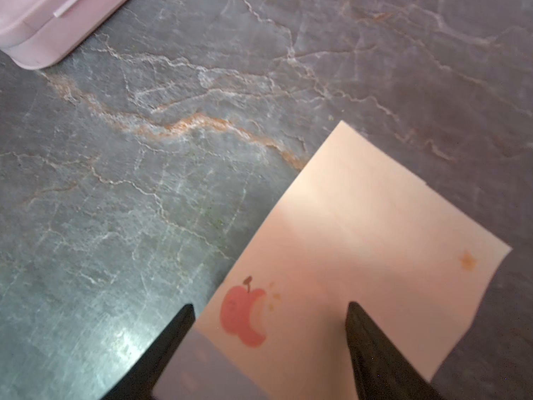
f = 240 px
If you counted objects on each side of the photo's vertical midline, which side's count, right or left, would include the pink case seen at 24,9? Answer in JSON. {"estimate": "left"}
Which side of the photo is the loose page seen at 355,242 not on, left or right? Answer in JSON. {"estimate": "left"}
